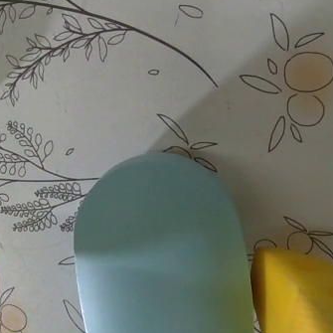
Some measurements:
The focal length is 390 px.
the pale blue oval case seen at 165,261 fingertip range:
1.2 cm.
